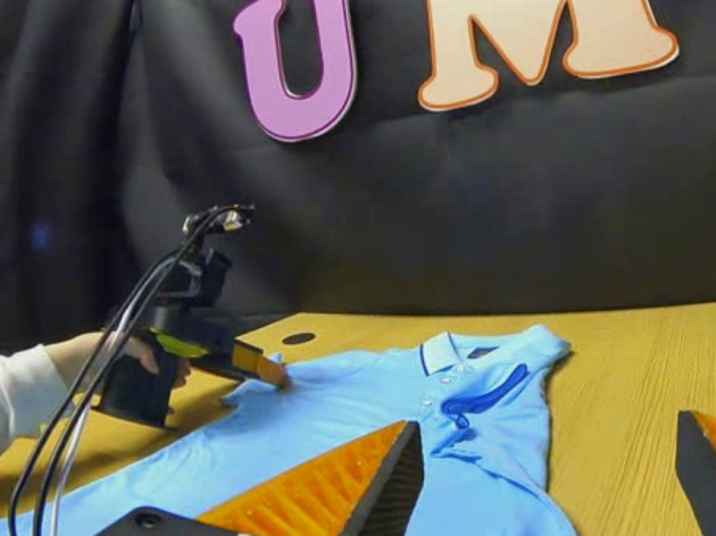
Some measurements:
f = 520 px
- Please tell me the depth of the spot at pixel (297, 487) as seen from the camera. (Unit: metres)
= 0.116
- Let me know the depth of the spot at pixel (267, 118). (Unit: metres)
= 0.836
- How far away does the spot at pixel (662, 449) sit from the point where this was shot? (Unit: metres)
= 0.294
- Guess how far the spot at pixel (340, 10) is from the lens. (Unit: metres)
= 0.708
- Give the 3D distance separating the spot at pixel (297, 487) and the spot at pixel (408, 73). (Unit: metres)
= 0.686
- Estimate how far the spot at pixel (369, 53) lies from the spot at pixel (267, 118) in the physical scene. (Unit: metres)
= 0.225
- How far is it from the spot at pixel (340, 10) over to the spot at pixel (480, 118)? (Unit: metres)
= 0.313
